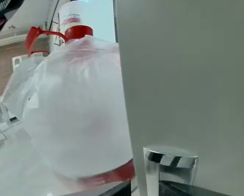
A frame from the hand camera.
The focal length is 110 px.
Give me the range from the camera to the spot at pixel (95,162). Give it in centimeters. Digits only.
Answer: 17
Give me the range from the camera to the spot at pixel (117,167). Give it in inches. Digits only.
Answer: 7
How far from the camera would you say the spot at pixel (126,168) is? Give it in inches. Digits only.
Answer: 7
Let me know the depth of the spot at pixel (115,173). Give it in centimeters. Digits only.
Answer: 16
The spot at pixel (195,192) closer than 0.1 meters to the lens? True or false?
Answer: True
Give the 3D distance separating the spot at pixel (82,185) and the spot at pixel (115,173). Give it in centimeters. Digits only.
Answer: 7
